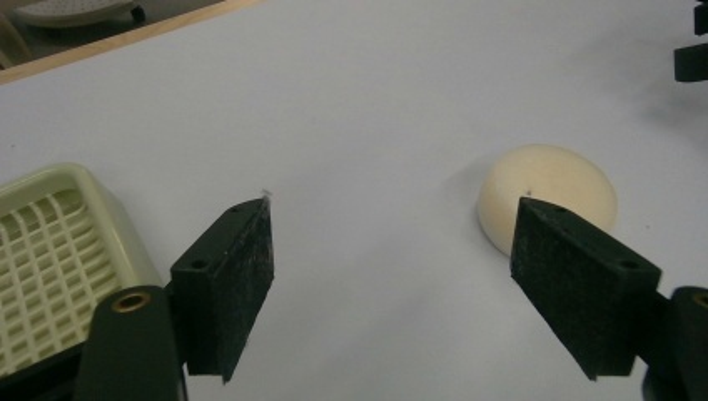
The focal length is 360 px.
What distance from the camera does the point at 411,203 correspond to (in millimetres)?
223

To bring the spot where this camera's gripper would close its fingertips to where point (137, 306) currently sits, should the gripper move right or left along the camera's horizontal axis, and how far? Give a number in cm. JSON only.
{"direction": "left", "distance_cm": 4.8}

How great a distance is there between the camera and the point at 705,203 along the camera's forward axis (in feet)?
0.733

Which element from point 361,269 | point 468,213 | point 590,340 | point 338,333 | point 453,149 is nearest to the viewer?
point 590,340

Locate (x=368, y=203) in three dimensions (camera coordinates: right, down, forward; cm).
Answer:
(0.9, 0.1, 22.3)

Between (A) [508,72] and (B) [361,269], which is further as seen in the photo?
(A) [508,72]

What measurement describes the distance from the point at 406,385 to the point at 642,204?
7.26 inches

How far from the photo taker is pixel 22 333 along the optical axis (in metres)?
0.161

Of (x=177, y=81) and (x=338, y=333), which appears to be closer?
(x=338, y=333)

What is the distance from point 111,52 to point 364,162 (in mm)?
268

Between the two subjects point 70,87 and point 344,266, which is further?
point 70,87

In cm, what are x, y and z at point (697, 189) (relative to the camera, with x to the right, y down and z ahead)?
(21.8, -0.7, 22.9)

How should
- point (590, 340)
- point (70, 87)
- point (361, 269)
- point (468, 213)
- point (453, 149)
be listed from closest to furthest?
point (590, 340) → point (361, 269) → point (468, 213) → point (453, 149) → point (70, 87)

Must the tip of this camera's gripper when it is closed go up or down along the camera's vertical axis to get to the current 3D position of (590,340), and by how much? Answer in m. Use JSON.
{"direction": "down", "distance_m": 0.021}

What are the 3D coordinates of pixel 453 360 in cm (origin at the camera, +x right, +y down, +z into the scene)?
(4.6, 7.4, 16.8)

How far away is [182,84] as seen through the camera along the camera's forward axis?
0.977 ft

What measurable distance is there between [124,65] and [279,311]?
0.898 feet

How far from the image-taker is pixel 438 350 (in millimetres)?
170

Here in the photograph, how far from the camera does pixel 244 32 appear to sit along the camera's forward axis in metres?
0.346

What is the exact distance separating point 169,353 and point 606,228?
7.89 inches

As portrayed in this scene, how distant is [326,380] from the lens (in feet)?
0.534

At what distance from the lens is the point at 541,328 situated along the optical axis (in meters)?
0.176

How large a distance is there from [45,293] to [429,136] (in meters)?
0.235

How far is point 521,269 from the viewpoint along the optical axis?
95 millimetres

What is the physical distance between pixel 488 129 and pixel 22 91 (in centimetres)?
37.2

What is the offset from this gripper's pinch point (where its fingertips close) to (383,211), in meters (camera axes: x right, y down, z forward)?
(0.008, -0.001, 0.105)

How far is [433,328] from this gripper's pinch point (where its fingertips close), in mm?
88
